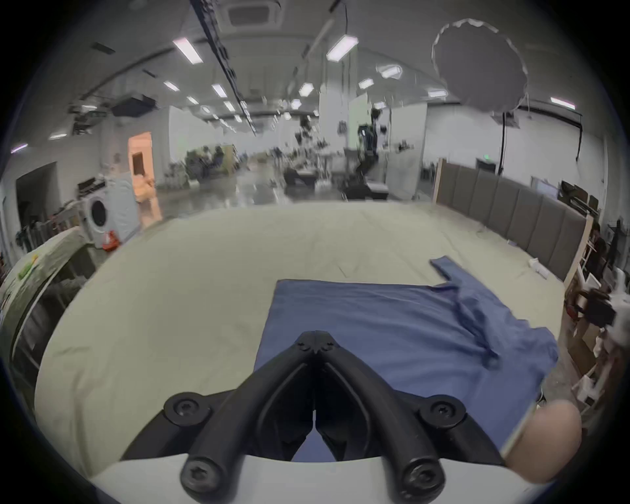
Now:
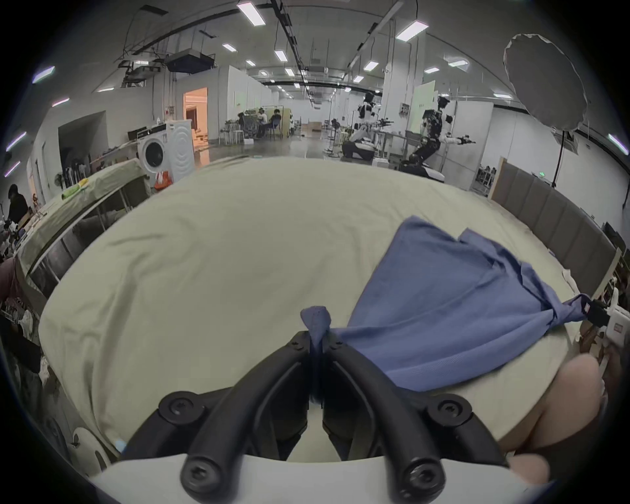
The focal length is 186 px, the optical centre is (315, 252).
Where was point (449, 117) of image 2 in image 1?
[383, 128]
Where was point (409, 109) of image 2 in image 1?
[346, 126]
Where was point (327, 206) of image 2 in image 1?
[221, 295]
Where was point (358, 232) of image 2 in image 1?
[244, 337]
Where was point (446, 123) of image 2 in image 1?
[380, 134]
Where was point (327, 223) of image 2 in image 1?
[213, 328]
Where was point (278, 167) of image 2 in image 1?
[194, 232]
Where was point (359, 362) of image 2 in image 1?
on the gripper
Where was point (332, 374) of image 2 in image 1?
on the gripper
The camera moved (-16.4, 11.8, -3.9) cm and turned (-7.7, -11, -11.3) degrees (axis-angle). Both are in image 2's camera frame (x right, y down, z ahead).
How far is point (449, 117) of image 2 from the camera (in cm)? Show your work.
Match in image 1: (383, 128)
Lens distortion: too large to triangulate
Depth by eye ≈ 164.5 cm
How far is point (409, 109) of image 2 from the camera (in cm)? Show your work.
Match in image 1: (346, 126)
Lens distortion: too large to triangulate
Depth by eye ≈ 427.9 cm
